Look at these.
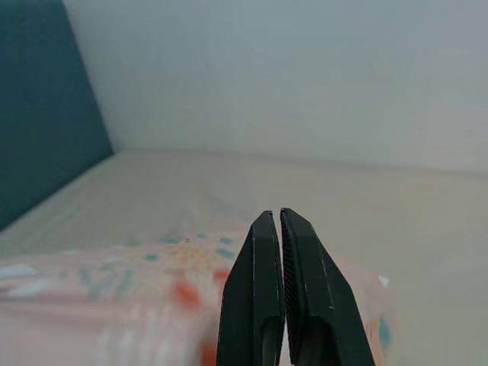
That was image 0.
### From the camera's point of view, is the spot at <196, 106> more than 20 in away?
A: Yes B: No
A

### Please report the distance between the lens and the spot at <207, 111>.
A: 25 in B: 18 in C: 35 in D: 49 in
C

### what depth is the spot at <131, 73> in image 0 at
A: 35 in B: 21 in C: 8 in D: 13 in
A

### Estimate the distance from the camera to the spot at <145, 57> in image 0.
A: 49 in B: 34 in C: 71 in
B

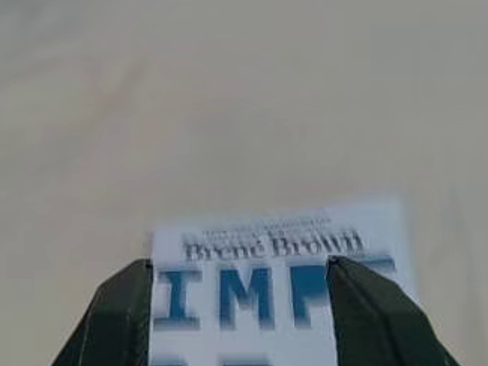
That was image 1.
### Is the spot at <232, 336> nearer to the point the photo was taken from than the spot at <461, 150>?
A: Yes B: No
A

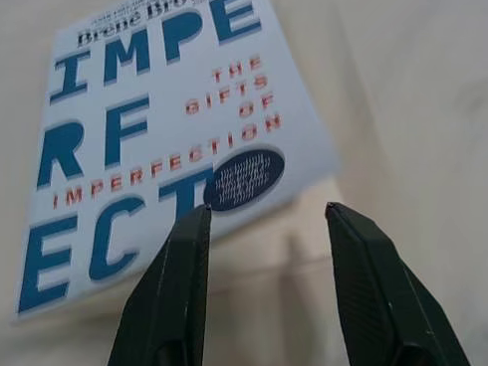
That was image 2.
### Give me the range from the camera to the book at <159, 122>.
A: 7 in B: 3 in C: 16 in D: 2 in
A

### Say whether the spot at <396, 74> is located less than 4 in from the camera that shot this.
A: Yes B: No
B

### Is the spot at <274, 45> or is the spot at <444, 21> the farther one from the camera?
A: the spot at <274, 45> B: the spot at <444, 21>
B

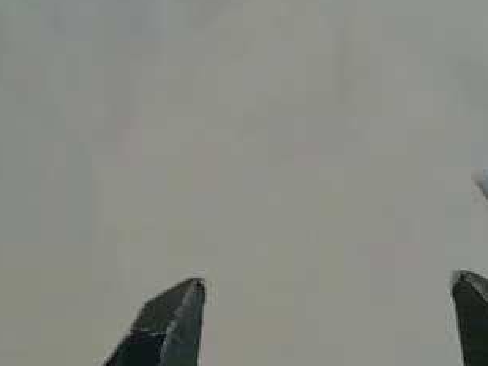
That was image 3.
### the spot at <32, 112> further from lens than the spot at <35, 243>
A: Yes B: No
A

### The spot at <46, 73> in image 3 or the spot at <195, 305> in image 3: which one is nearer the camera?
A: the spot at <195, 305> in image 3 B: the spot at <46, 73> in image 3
A

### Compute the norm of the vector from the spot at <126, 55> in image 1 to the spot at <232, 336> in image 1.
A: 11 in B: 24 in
A

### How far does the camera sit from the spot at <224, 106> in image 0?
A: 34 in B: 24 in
A

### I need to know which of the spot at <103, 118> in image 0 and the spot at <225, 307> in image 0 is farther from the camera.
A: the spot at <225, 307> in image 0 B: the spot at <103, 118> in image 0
B

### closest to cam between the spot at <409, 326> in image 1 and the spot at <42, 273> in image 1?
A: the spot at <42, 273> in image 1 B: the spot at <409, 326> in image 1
B

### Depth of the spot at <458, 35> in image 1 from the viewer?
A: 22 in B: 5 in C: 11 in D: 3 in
A

